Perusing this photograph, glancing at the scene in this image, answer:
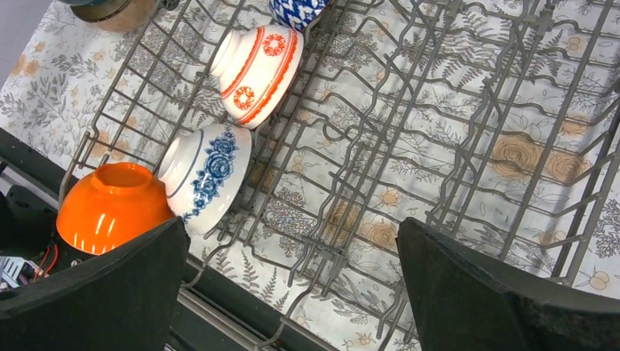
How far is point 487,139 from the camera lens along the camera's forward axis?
369mm

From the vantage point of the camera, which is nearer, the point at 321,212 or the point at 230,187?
the point at 230,187

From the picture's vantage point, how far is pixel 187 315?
1.352 feet

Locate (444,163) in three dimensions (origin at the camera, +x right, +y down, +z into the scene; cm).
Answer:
(12.9, -1.1, 37.6)

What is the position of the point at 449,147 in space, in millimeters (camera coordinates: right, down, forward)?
(132, -27, 373)

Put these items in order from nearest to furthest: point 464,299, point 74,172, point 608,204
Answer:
point 464,299 → point 608,204 → point 74,172

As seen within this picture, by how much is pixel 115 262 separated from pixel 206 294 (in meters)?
0.350

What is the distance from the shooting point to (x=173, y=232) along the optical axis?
0.132m

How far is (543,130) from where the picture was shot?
35.8 centimetres

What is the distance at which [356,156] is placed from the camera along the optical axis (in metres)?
0.398

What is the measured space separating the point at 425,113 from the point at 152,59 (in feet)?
1.225

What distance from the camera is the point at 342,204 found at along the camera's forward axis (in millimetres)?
394

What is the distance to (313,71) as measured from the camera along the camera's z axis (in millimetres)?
437

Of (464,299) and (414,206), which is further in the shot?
(414,206)

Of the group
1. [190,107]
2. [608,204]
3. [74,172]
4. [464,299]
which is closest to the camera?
[464,299]

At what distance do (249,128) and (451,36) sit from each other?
231 millimetres

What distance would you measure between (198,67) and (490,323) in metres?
0.485

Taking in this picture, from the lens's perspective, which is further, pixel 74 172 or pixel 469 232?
pixel 74 172

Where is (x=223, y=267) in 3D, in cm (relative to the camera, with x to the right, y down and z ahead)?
(-9.5, 10.0, 41.5)

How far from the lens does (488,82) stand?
0.378 m

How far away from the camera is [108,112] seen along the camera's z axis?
0.523 meters

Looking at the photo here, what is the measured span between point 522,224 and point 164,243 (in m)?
0.322

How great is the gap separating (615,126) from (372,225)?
0.204m
